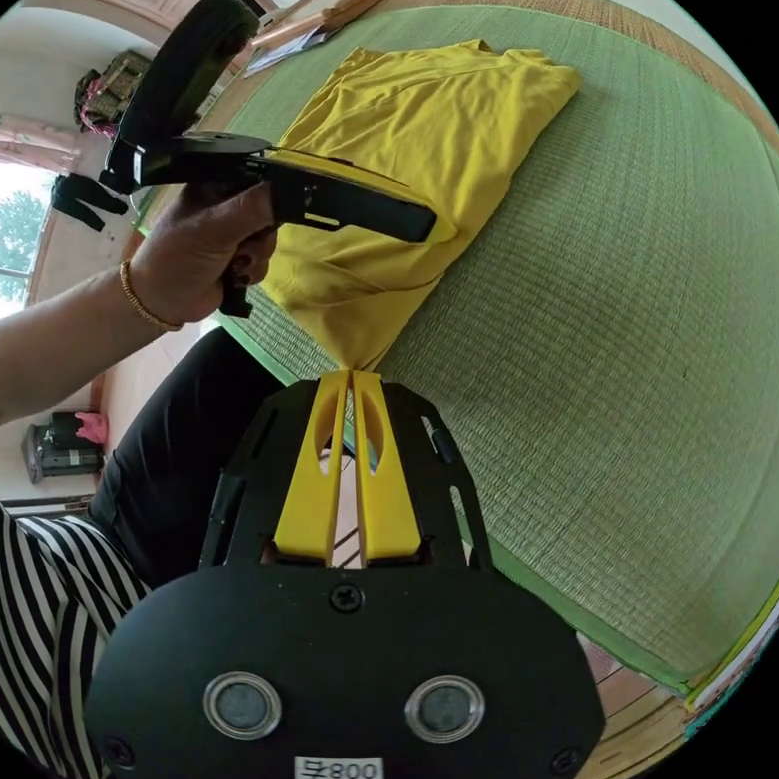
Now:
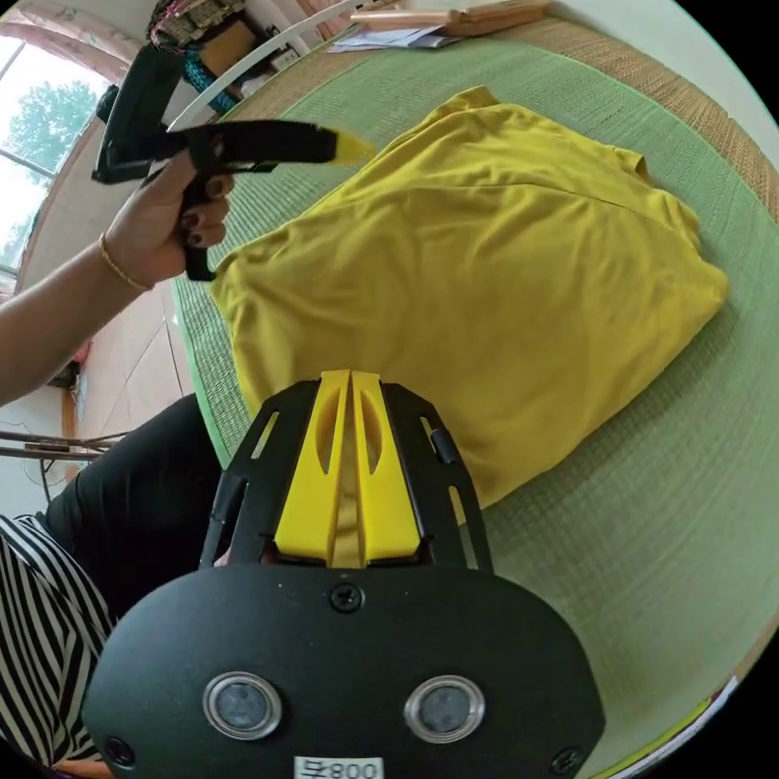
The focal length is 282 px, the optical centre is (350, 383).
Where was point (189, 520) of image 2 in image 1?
[231, 439]
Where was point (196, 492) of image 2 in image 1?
[233, 409]
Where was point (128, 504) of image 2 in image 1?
[169, 449]
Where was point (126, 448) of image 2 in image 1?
[161, 403]
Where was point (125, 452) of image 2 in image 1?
[161, 406]
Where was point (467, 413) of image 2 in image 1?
[423, 206]
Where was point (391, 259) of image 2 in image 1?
[338, 161]
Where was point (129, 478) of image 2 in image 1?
[167, 425]
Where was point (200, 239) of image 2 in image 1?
moved
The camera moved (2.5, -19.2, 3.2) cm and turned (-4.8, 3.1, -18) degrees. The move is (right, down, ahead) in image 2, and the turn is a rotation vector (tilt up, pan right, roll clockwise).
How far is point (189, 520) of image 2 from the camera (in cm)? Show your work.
Same point in image 1: (231, 439)
Lens distortion: too large to triangulate
Estimated depth ≈ 31.6 cm
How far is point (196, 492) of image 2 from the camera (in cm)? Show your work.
Same point in image 1: (233, 409)
Lens distortion: too large to triangulate
Estimated depth ≈ 32.8 cm
